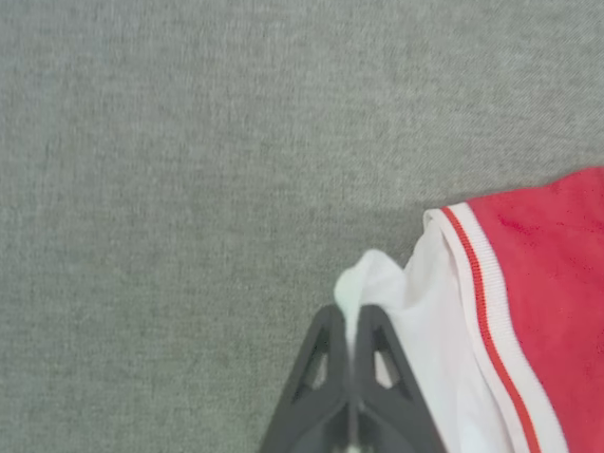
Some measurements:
- the spot at x=464, y=156 camera range: 18.8 cm
- line length the spot at x=169, y=180 to the spot at x=474, y=409: 12.3 cm
- the spot at x=177, y=108 distance to camera: 18.8 cm
- the spot at x=562, y=374 depth value: 15.4 cm
